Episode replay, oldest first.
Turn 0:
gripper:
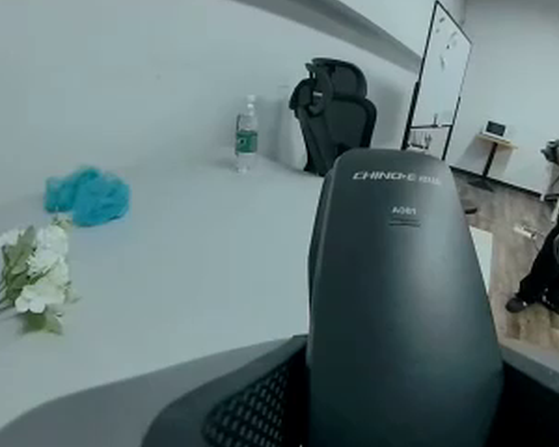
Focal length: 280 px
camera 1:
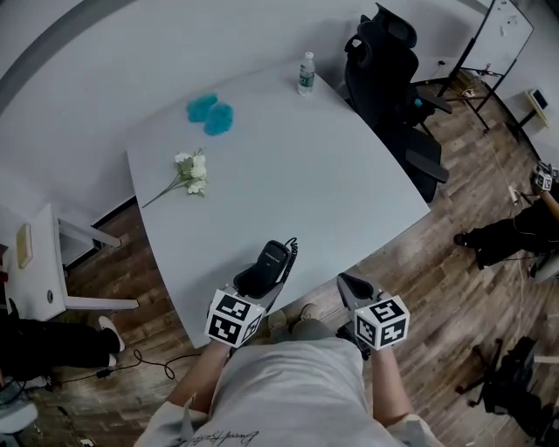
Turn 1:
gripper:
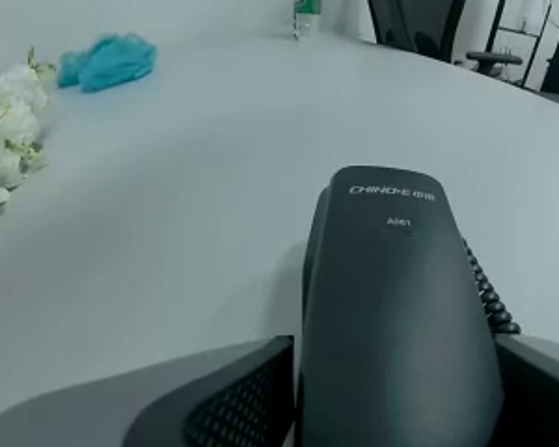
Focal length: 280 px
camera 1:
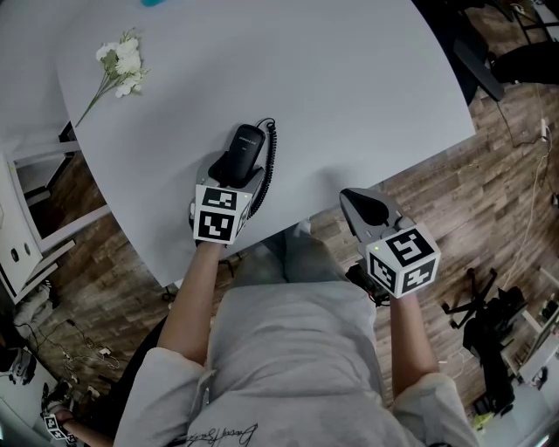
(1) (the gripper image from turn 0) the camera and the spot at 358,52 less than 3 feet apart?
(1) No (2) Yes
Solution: (1) No
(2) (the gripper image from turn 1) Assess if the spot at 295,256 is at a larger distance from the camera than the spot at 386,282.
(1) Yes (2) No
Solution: (1) Yes
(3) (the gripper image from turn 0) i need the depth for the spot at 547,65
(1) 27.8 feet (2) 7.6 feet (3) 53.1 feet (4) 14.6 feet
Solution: (2) 7.6 feet
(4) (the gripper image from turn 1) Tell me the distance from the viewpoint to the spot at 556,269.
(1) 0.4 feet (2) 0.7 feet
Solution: (1) 0.4 feet
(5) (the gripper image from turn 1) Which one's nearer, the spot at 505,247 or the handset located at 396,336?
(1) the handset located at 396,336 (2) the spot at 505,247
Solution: (1) the handset located at 396,336
